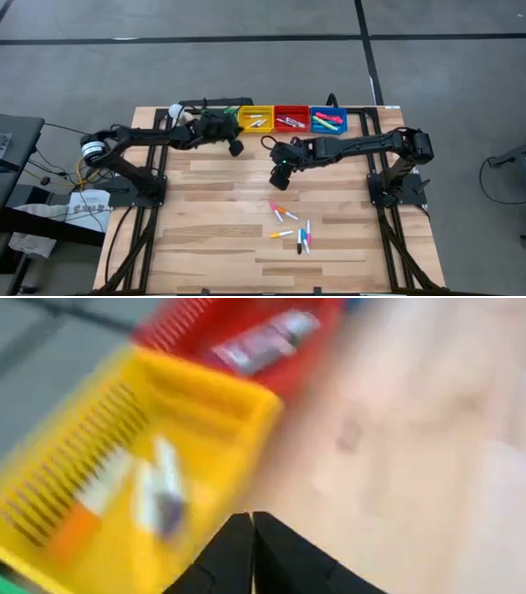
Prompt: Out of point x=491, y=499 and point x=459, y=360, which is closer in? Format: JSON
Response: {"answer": "point x=491, y=499"}

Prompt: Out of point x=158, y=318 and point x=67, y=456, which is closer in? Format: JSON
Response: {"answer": "point x=67, y=456"}

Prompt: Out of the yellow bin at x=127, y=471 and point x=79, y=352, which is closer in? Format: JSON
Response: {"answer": "yellow bin at x=127, y=471"}

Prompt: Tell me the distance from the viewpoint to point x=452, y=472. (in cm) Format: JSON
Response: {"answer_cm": 27.5}

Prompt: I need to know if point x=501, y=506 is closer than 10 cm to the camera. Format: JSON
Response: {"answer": false}

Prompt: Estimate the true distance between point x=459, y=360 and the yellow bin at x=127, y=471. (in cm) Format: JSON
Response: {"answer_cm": 26.9}

